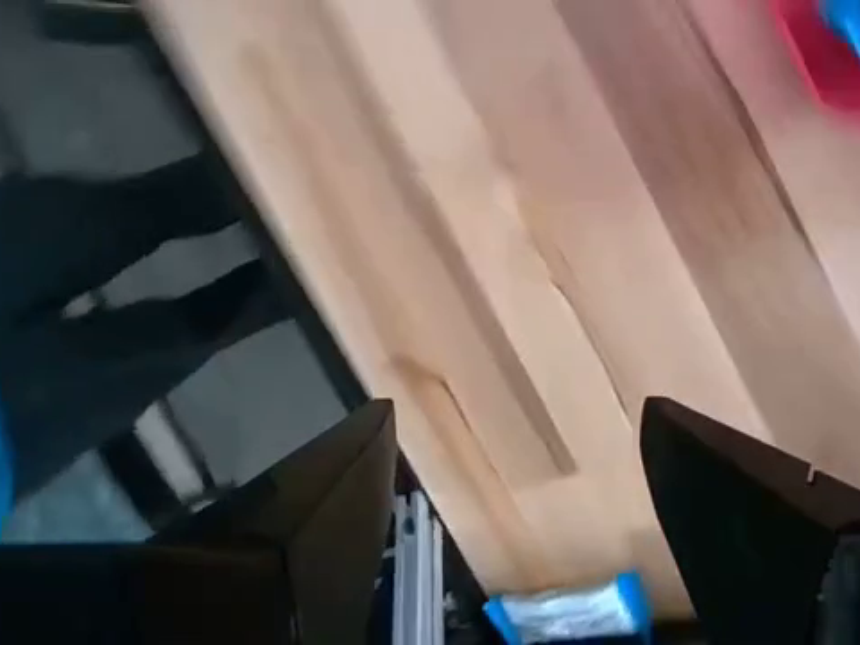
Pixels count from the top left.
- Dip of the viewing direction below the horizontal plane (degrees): 56
